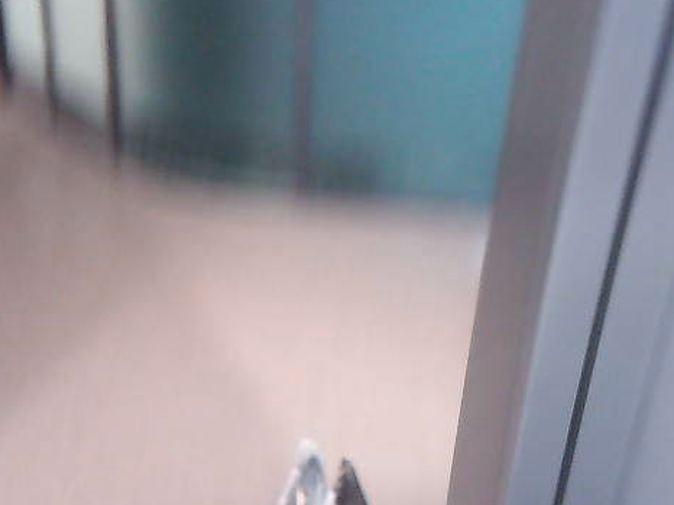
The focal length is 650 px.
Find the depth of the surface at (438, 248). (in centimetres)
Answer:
roughly 225.6 centimetres
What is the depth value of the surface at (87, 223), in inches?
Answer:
roughly 87.6 inches
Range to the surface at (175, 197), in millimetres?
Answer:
roughly 2488 millimetres
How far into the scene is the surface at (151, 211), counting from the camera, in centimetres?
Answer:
roughly 234.6 centimetres
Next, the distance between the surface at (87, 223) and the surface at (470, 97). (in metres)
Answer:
roughly 1.373 metres
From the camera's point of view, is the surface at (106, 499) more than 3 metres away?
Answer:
no
